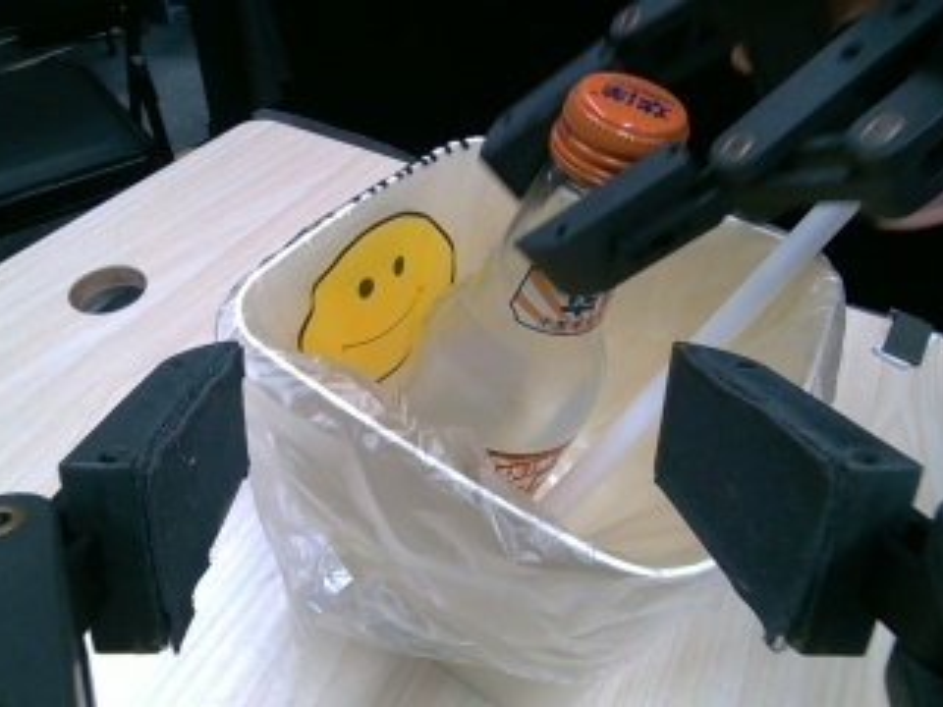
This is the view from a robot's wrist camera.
(1) With an aperture of 1 cm, is the gripper too narrow for the orange cap near (623,116)?
Solution: Yep.
(2) Say right or left: which way should the orange cap near (623,116) move to be centred horizontally in this photo?
Solution: Left.
(3) If the robot picked up the orange cap near (623,116), which horizontal direction would it need to carry it to reach the smiley tub near (434,567)?
Solution: Left.
